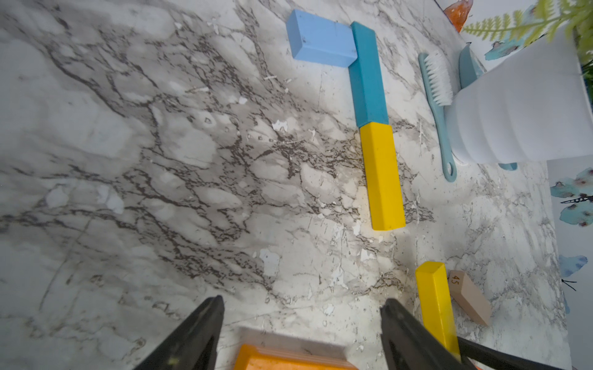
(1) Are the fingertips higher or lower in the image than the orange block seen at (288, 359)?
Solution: The fingertips are higher in the image.
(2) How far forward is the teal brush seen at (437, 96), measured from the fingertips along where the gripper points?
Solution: Around 22.4 cm to go.
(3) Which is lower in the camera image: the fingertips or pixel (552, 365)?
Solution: In the camera image, pixel (552, 365) appears lower than the fingertips.
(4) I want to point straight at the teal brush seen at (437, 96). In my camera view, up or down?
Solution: Up, in its own frame.
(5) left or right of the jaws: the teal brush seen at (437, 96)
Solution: I'm going with right.
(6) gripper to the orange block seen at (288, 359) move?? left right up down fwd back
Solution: To get to the orange block seen at (288, 359): 0.6 cm to the left, 5.0 cm down and 0.4 cm forward.
